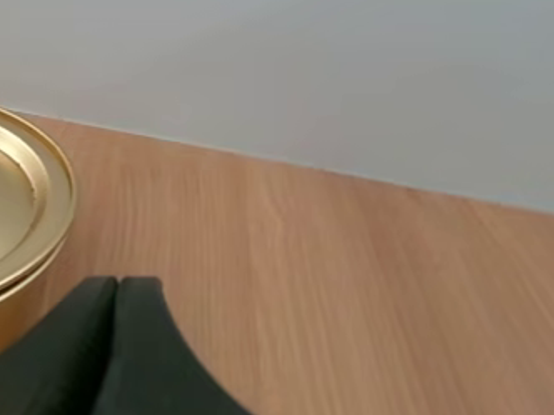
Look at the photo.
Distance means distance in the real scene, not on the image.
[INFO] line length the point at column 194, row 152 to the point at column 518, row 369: 0.255 metres
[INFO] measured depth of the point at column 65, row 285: 0.334 metres
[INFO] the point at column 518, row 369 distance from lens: 0.382 metres
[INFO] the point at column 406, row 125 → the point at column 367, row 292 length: 0.159 metres
